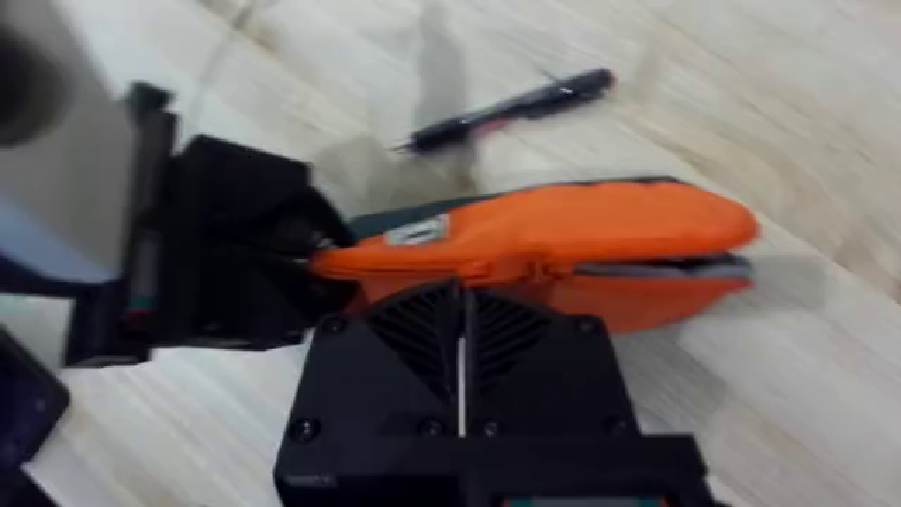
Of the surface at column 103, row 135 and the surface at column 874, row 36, the surface at column 103, row 135 is higher.
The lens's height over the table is 12.7 in.
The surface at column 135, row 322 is 6.9 in above the table.
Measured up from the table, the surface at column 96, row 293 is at 7.0 in.
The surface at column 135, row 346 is 6.8 in above the table.
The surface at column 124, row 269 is 6.9 in above the table.
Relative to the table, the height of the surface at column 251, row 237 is 4.8 in.
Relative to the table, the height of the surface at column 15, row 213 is 8.8 in.
